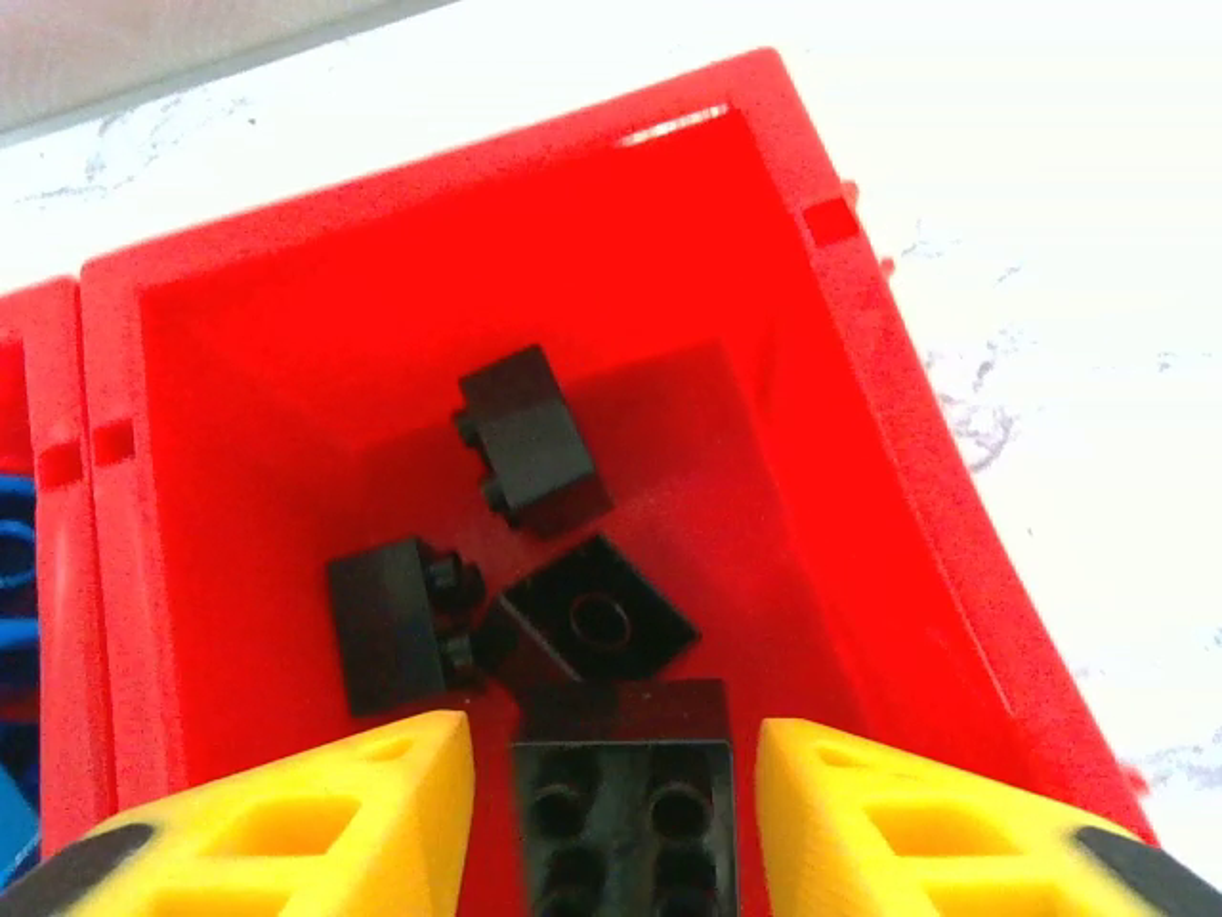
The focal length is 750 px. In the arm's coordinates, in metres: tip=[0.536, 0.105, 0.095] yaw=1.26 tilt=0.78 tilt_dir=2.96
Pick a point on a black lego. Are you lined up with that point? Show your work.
Black lego: pixel (625, 805)
Where the gripper would land if it went straight down: (615, 755)
Error right in the picture ~ 0.002 m
Error up in the picture ~ -0.004 m
Picture right, in the arm's axes = (cos(yaw), sin(yaw)) = (cos(1.26), sin(1.26)) = (0.306, 0.952)
Picture up, in the arm's axes = (-sin(yaw), cos(yaw)) = (-0.952, 0.306)
Move = error right * picture right + error up * picture up = 0.002 * (0.306, 0.952) + (-0.004) * (-0.952, 0.306) = (0.004, 0.001) m
Target = tip + move = (0.536, 0.105) + (0.004, 0.001) = (0.540, 0.106) m
Distance to move = sqrt(0.004**2 + 0.001**2) = 0.004 m
Lined up (within 0.02 m)? 0.004 < 0.02, so yes
